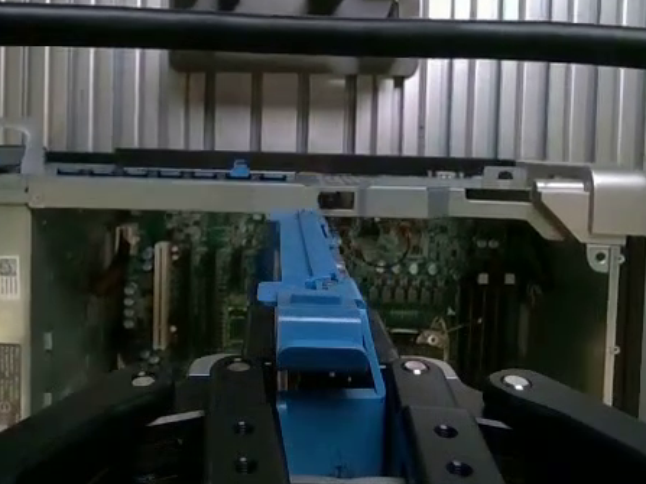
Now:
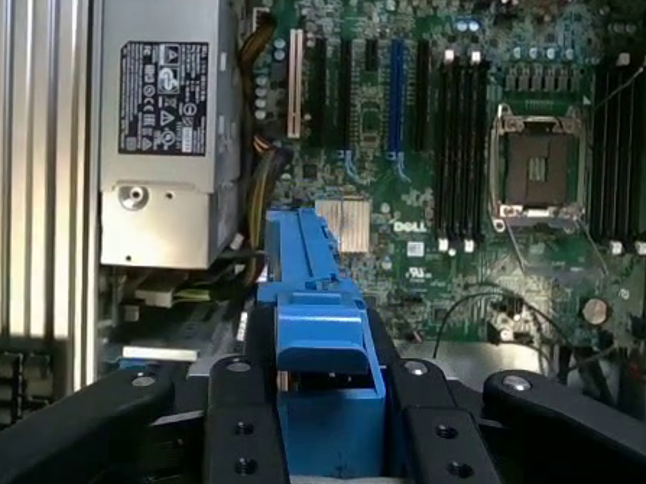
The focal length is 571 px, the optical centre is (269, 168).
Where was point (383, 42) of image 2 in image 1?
[249, 252]
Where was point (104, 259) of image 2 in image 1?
out of view
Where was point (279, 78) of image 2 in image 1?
[148, 286]
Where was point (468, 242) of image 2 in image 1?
hidden
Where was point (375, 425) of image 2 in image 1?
on the gripper
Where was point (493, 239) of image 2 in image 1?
hidden
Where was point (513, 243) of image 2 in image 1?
hidden
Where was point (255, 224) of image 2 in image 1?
hidden
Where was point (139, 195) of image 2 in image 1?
out of view
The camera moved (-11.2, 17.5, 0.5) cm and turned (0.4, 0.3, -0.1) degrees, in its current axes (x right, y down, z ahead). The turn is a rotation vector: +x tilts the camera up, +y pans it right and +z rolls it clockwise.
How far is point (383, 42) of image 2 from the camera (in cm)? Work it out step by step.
Same point in image 1: (249, 252)
Lens distortion: small
Without the rotation = (249, 252) rotated by (-0.4, -0.3, 0.1) degrees = (246, 256)
Shift in y = 256 − 42 = 214 px
Pixels from centre = 256 − 168 = 88 px
Depth = (focal length × move down − pixels from centre × move ahead) ÷ shift = (571 × 17.5 − 88 × 0.5) ÷ 214 = (9992.5 − 44) ÷ 214 = 9948.5 ÷ 214 = 46.5 cm
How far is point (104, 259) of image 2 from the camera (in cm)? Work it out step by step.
Same point in image 1: out of view, so can't triangulate
Estimated depth ≈ 32.8 cm
